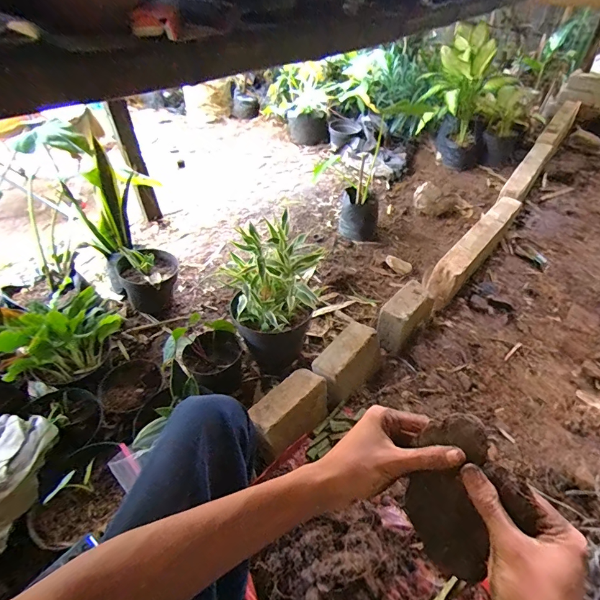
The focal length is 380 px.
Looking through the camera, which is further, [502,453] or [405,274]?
[405,274]

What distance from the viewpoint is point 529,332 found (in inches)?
42.83

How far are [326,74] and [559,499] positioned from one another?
209.9 cm

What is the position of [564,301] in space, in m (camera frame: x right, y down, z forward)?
(0.823, 0.005, 1.167)

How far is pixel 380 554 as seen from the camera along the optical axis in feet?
2.061

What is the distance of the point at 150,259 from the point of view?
3.614 feet

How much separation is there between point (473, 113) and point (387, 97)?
0.446m

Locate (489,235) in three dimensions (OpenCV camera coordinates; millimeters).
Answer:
(609, -206, 1205)

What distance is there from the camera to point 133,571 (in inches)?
12.35

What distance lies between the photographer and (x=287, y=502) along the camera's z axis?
1.104 ft

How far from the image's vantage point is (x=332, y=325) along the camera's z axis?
1.126 metres

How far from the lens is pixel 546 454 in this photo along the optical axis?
824mm

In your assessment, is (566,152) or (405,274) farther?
(566,152)

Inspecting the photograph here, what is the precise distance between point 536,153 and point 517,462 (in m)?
1.340

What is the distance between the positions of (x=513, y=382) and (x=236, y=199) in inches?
50.87

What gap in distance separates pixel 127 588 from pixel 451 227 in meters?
1.517

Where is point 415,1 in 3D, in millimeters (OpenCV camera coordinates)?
(288, -747, 940)

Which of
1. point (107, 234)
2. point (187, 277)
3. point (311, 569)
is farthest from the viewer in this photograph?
point (187, 277)

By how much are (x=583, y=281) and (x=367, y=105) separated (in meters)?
1.345

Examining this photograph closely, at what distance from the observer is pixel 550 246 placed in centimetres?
135.9

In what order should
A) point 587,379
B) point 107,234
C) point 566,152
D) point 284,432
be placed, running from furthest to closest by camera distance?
point 566,152
point 107,234
point 587,379
point 284,432

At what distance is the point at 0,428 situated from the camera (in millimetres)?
671

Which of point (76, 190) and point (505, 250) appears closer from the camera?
point (505, 250)
